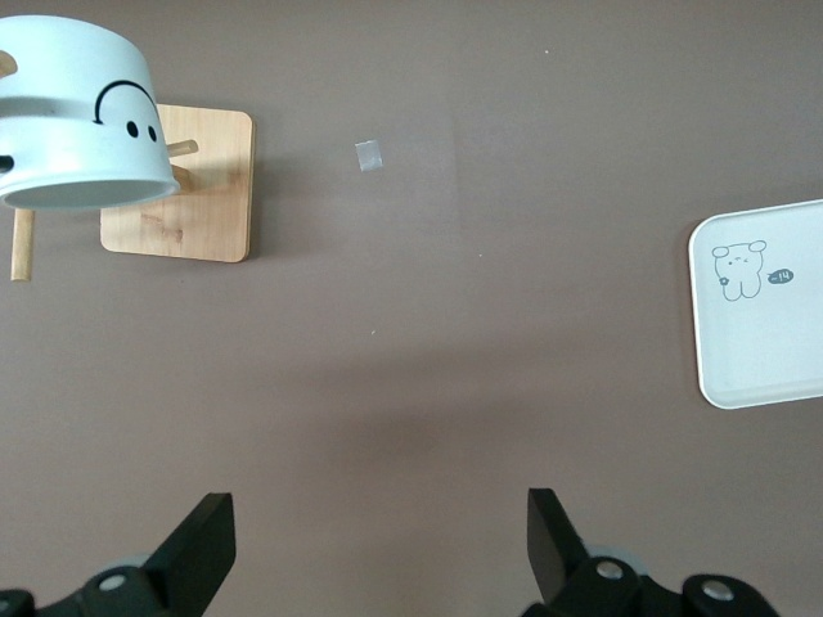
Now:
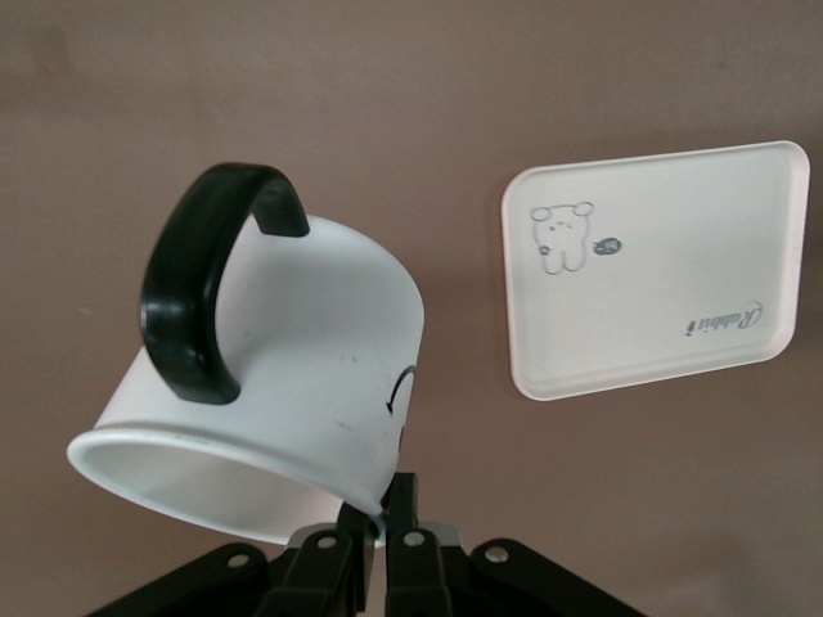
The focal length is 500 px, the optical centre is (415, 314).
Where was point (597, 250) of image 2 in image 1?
[771, 279]
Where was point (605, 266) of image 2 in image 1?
[778, 293]
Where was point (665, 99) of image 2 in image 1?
out of view
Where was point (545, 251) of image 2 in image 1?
[725, 281]
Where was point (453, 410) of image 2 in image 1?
[647, 415]
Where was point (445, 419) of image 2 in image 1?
[641, 423]
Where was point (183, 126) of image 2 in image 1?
[450, 198]
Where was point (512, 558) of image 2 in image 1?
on the gripper
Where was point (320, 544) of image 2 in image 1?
on the gripper
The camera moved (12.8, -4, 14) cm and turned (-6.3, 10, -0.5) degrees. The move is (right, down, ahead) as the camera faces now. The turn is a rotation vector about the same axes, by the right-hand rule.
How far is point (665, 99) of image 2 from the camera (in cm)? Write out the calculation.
Match in image 1: out of view, so can't triangulate
Depth by eye ≈ 44.1 cm
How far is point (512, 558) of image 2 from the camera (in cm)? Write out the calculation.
Match in image 1: it moves with the camera, so can't triangulate
Depth by eye ≈ 10.7 cm
